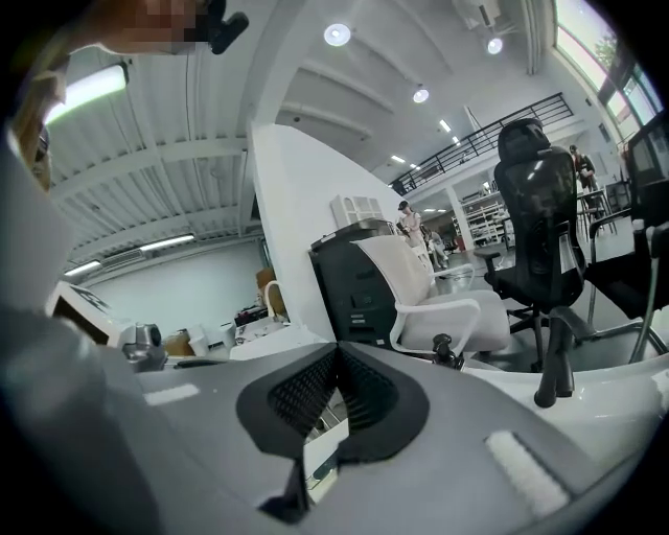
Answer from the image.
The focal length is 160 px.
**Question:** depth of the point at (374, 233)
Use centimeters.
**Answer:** About 92.7 centimeters.

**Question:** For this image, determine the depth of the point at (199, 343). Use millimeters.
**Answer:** About 2861 millimeters.

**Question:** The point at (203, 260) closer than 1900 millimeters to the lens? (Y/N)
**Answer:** N.

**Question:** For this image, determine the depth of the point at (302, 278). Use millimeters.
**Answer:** About 1114 millimeters.

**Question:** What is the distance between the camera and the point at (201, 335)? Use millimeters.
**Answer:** About 3048 millimeters.

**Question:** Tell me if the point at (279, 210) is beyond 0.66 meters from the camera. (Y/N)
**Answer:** Y.

